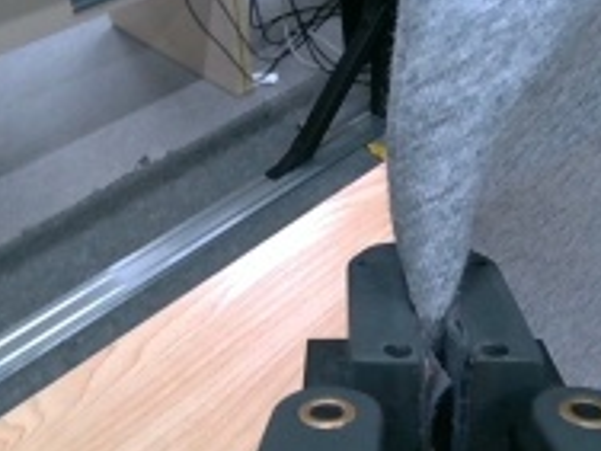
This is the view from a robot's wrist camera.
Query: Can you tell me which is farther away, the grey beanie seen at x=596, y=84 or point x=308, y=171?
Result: point x=308, y=171
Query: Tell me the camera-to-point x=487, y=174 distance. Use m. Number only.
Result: 0.10
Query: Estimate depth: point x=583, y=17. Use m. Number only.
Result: 0.09
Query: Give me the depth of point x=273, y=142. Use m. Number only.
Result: 1.62
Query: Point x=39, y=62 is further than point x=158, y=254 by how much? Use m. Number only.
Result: 0.55
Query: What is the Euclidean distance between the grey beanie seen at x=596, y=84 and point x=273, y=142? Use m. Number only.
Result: 1.52
